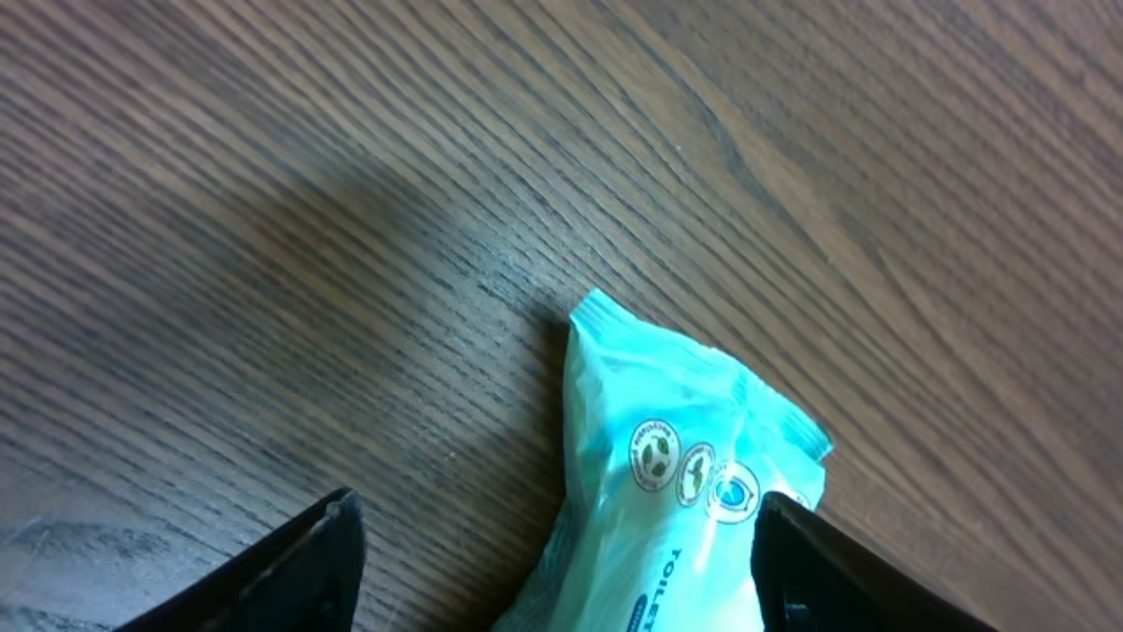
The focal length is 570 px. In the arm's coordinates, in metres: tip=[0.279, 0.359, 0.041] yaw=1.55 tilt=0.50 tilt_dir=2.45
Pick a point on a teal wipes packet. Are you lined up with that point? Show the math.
Teal wipes packet: at (688, 439)
Where the gripper would land: (494, 448)
Gap right in the picture: about 0.035 m
Gap up in the picture: about 0.007 m
Picture right, in the arm's axes = (cos(yaw), sin(yaw)) = (cos(1.55), sin(1.55)) = (0.021, 1.000)
Picture up, in the arm's axes = (-sin(yaw), cos(yaw)) = (-1.000, 0.021)
Move = gap right * picture right + gap up * picture up = 0.035 * (0.021, 1.000) + 0.007 * (-1.000, 0.021) = (-0.006, 0.035) m
Goal = tip + move = (0.279, 0.359) + (-0.006, 0.035) = (0.273, 0.394) m
Distance to move = sqrt((-0.006)^2 + 0.035^2) = 0.036 m
Lined up (within 0.02 m)? 0.036 >= 0.02, so no
